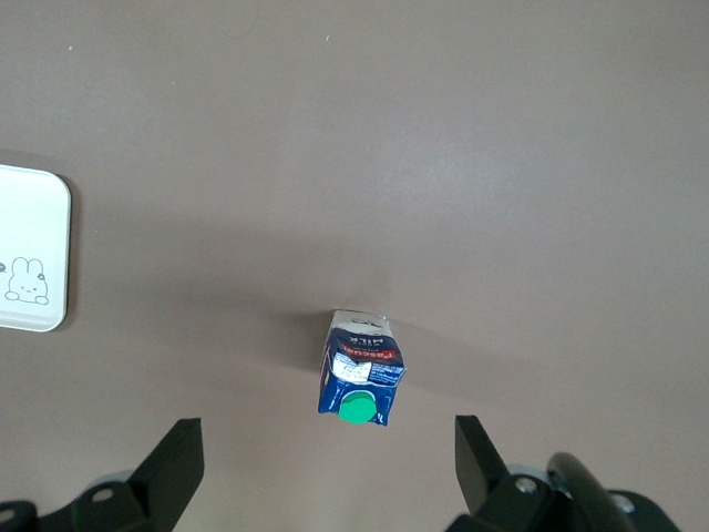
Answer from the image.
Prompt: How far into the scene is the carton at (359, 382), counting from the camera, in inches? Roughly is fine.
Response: ~15 in.

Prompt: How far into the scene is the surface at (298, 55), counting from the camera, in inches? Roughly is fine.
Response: ~21 in.

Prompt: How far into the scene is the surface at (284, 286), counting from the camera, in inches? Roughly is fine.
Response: ~23 in.

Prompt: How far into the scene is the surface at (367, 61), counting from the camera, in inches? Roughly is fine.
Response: ~21 in.

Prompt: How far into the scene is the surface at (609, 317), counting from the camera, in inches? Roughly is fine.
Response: ~23 in.

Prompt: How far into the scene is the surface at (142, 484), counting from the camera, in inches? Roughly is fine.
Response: ~4 in.

